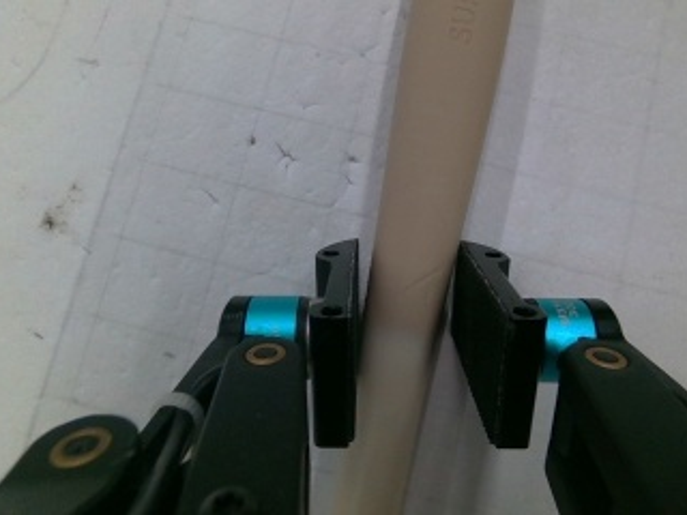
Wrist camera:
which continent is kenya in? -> africa
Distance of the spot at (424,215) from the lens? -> approx. 0.086 metres
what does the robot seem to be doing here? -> it seems to be gripping, or about to grip, a long beige object.
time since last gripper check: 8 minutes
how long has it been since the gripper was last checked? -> it's been 8 minutes since the last gripper check.
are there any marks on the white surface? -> yes, a few dark marks
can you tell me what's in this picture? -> a black gripper with shiny blue parts has its two jaws on either side of a long, smooth beige object lying on a scuffed white surface with faint grid lines.
